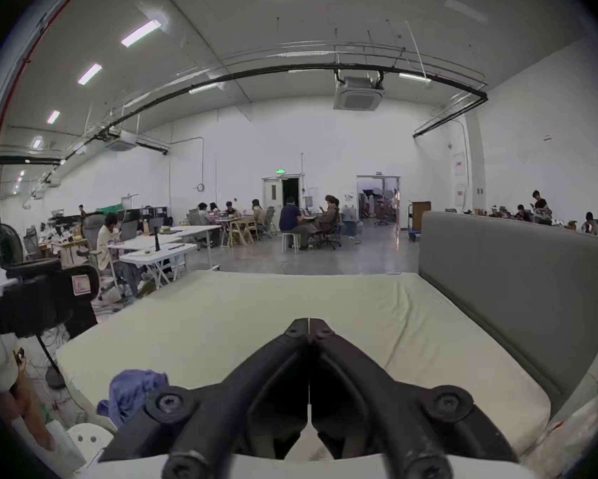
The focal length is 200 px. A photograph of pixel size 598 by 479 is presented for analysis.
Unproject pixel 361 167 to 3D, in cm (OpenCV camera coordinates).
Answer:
(224.5, -261.0, 676.5)

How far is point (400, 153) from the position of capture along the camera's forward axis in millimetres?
6480

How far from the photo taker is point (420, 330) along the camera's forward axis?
0.749 metres

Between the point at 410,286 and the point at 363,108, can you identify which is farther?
the point at 363,108

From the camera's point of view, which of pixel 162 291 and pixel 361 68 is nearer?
pixel 162 291

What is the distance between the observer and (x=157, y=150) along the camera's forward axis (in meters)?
6.700

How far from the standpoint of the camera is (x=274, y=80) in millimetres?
5249

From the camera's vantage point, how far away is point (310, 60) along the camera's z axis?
3967mm

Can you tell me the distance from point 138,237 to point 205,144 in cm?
665.0

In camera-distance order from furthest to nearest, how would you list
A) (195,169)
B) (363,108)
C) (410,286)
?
(195,169), (363,108), (410,286)

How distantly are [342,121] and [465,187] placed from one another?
524.8 centimetres

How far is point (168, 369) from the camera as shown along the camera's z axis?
55.3cm

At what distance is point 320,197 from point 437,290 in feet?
20.673

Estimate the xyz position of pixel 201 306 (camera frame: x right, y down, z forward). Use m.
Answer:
(-0.585, 0.400, 1.076)

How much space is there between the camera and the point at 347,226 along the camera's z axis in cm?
632.0

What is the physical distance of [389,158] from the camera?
6.574 metres

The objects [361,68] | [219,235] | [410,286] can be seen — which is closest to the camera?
[410,286]

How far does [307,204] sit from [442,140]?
20.199ft

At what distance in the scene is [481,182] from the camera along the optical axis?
5018 mm

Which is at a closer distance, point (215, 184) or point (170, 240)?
point (170, 240)

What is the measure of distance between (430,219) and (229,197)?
735.8 cm

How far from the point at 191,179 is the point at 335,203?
6.331 meters

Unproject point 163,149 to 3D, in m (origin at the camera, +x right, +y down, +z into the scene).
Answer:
(-6.062, -3.913, 7.060)
